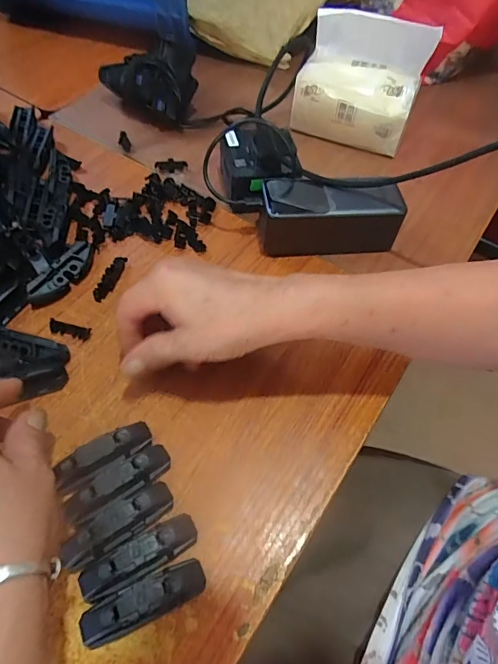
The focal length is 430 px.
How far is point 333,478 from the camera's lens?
0.999 feet

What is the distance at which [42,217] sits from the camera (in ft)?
1.377

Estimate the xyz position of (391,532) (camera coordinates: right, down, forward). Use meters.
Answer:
(0.127, 0.178, 0.376)

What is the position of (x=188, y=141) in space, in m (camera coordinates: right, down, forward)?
(-0.072, -0.224, 0.517)

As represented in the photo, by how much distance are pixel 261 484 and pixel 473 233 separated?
0.338m

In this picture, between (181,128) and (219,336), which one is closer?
(219,336)

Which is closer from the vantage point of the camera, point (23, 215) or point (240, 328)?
point (240, 328)

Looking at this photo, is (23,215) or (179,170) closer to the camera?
(23,215)

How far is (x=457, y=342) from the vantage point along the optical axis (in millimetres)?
282

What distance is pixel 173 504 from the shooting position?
11.46 inches

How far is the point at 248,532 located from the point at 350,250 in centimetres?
27.3

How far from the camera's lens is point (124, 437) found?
29.9cm

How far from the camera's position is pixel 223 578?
269 mm

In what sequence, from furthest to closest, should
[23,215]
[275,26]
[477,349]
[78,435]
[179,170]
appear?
[275,26] > [179,170] > [23,215] > [78,435] > [477,349]

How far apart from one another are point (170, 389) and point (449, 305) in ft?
0.689

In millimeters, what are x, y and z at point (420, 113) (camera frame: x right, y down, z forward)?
(229, -292, 579)

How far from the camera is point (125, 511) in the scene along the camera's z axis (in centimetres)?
27.3

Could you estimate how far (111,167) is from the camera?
19.34 inches

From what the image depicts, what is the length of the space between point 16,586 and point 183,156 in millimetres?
443

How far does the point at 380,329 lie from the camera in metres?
0.278

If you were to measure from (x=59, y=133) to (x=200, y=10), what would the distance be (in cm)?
26.3

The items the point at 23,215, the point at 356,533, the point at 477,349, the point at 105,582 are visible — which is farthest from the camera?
the point at 23,215

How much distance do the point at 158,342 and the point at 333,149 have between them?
37.0 centimetres
